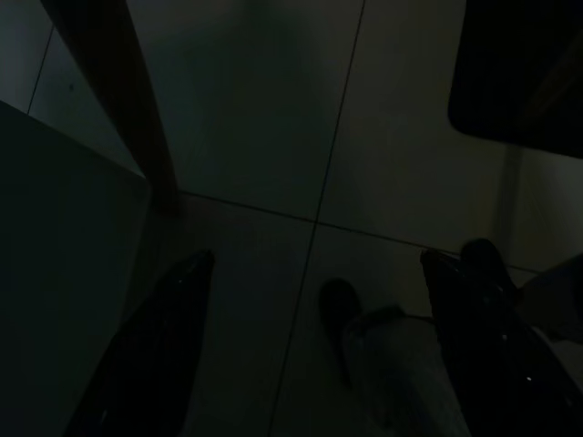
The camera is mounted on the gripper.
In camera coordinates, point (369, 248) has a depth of 0.640 metres.
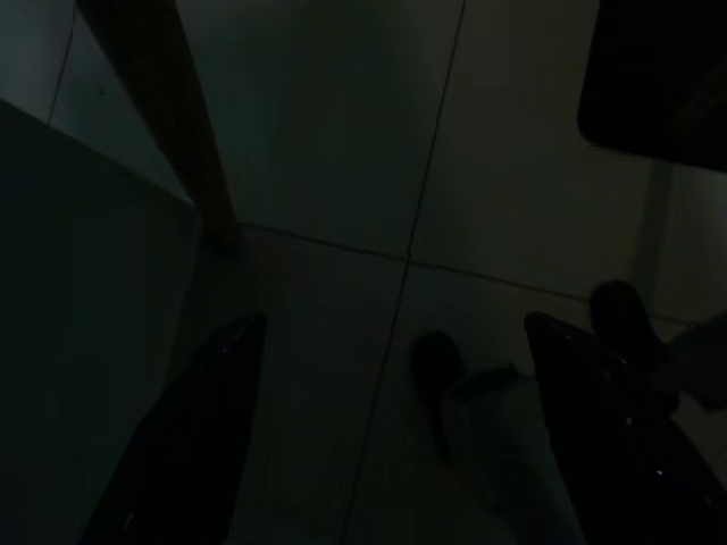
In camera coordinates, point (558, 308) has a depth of 0.632 metres.
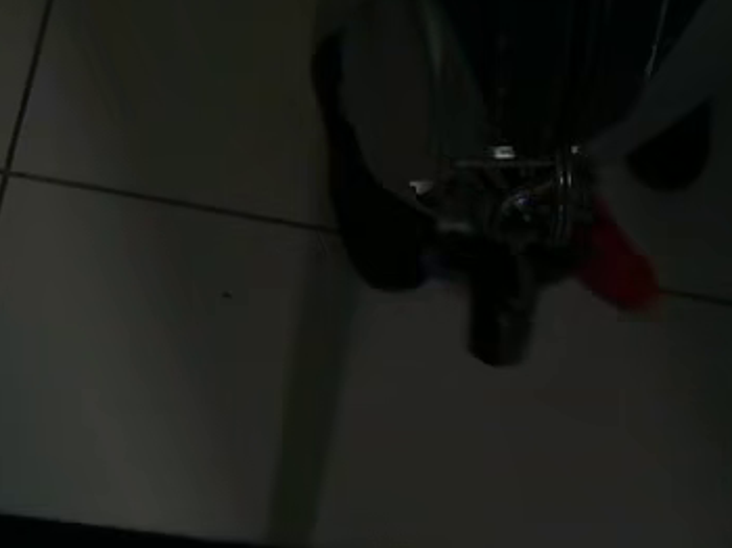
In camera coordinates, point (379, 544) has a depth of 0.622 metres.
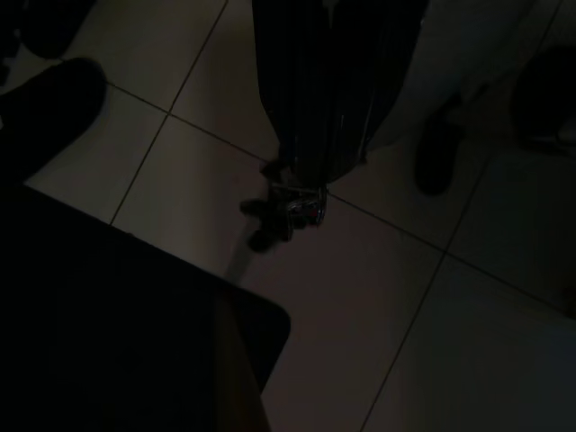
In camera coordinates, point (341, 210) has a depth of 0.667 metres.
